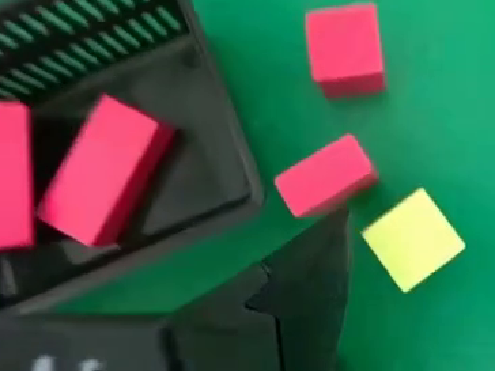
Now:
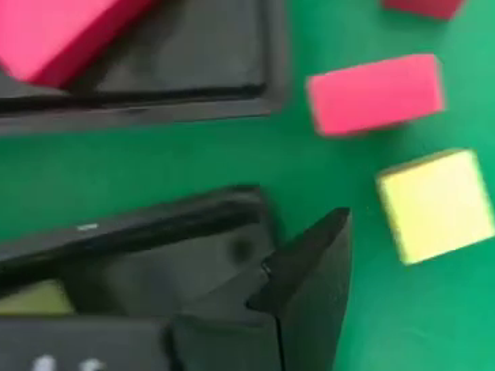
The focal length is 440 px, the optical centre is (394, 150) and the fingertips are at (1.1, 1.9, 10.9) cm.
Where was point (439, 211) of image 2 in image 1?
[415, 243]
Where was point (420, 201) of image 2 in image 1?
[398, 242]
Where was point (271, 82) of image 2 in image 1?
[252, 189]
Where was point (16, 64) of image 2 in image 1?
[82, 234]
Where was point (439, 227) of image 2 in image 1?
[418, 255]
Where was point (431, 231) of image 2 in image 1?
[413, 261]
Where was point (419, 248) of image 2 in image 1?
[408, 279]
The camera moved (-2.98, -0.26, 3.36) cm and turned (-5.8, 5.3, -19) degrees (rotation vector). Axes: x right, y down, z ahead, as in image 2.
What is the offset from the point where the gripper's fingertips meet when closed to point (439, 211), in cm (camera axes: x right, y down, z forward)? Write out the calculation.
Same point in image 1: (415, 243)
Lens distortion: small
Without the rotation = (415, 243) rotated by (5.8, -5.3, 19) degrees = (351, 193)
Parallax in x = 351 - 439 = -88 px
Pixels from centre = 351 - 394 = -43 px
Depth = (focal length · move right - pixels from centre · move ahead) / parallax = (440 · (-2.98) - (-43) · 3.36) / (-88) = (-1311.2 - (-144.48)) / (-88) = -1166.72 / (-88) = 13.3 cm
Right of the camera = (x - centre x) · depth / focal length = (439 - 394) · 13.3 / 440 = 1.4 cm
Down from the camera = (y - centre y) · depth / focal length = (211 - 150) · 13.3 / 440 = 1.8 cm
Offset = (right, down, depth) - fingertips = (1.4, 1.8, 13.3) - (1.1, 1.9, 10.9) = (0.3, -0.1, 2.4) cm
Between the fingers? no
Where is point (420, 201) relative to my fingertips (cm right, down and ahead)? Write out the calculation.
Same point in image 1: (398, 242)
Lens distortion: small
Without the rotation = (398, 242) rotated by (5.8, -5.3, 19) degrees = (335, 187)
Parallax in x = 335 - 420 = -85 px
Pixels from centre = 335 - 394 = -59 px
Depth = (focal length · move right - pixels from centre · move ahead) / parallax = (440 · (-2.98) - (-59) · 3.36) / (-85) = (-1311.2 - (-198.24)) / (-85) = -1112.96 / (-85) = 13.1 cm
Right of the camera = (x - centre x) · depth / focal length = (420 - 394) · 13.1 / 440 = 0.8 cm
Down from the camera = (y - centre y) · depth / focal length = (201 - 150) · 13.1 / 440 = 1.5 cm
Offset = (right, down, depth) - fingertips = (0.8, 1.5, 13.1) - (1.1, 1.9, 10.9) = (-0.3, -0.4, 2.2) cm
Between the fingers? no
